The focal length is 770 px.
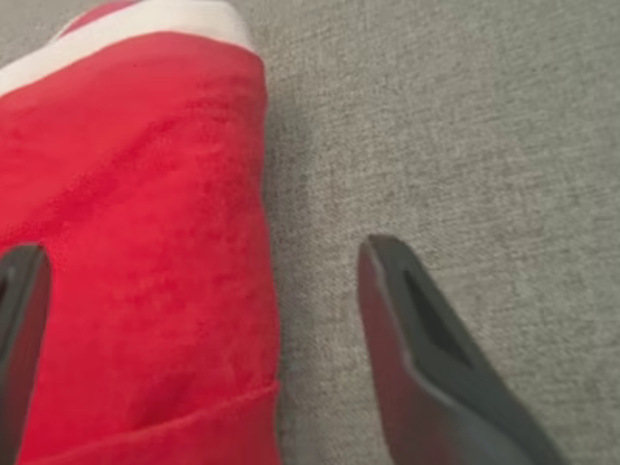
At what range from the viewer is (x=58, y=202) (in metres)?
0.149

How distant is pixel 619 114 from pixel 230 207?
0.255 ft

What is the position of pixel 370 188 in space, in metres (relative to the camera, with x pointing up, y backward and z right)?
(0.010, -0.172, 0.012)

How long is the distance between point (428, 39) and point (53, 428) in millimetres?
123

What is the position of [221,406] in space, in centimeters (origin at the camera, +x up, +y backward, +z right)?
(-2.9, -13.0, -1.5)

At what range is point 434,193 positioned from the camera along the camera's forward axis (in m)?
0.165

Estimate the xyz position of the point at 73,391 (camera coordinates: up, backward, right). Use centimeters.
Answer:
(-2.8, -12.9, -4.1)

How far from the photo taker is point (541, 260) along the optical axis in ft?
0.490

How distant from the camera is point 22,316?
87 millimetres

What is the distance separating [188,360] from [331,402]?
34 mm

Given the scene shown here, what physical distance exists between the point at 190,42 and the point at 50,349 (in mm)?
70

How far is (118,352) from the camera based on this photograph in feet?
0.431

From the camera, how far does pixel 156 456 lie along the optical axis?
0.123 meters

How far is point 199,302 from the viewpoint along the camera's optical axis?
0.137 meters

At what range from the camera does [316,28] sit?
20.6 cm

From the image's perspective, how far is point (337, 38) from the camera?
0.201 meters

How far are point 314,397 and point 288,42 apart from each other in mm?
99
